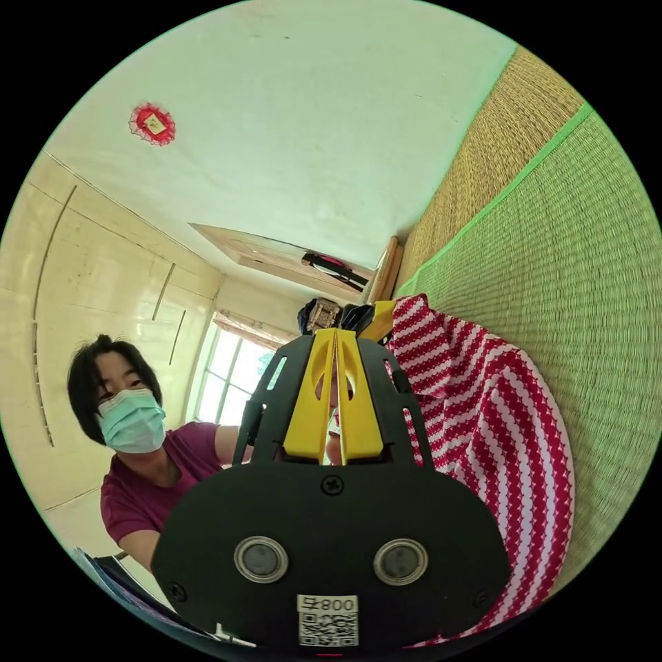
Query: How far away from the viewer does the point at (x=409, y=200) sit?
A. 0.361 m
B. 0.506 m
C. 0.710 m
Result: C. 0.710 m
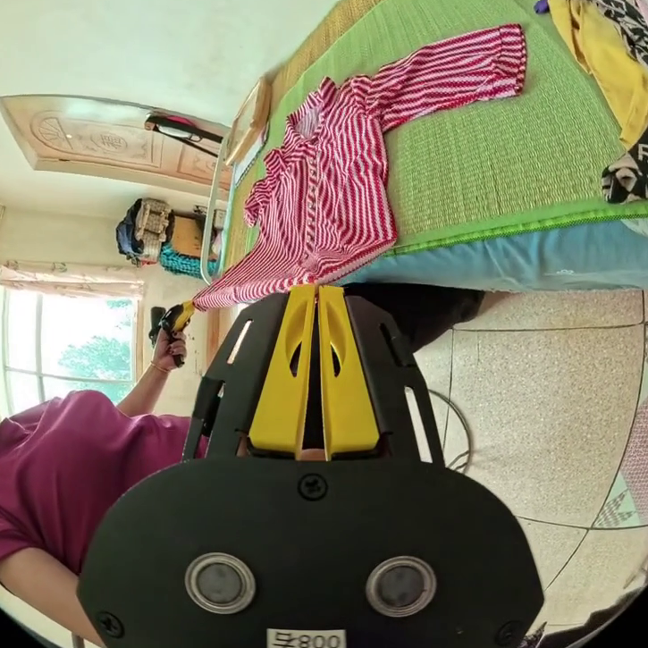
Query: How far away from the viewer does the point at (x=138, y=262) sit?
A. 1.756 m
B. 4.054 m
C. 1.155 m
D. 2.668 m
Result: D. 2.668 m
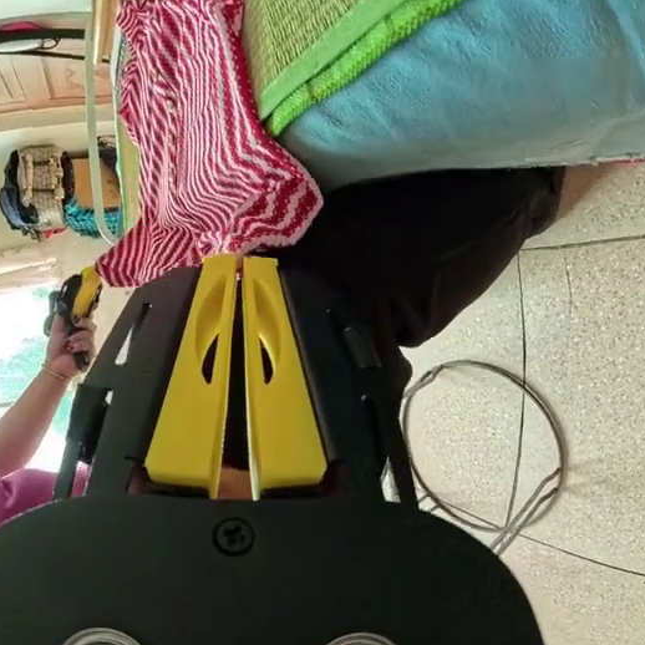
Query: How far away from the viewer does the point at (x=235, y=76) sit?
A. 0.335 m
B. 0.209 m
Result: B. 0.209 m
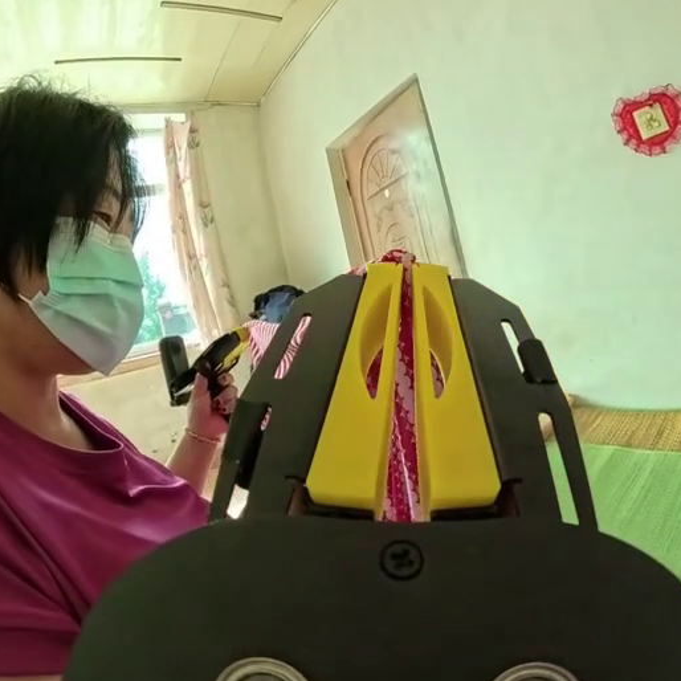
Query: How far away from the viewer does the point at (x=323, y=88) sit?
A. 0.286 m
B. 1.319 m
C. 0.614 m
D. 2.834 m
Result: D. 2.834 m
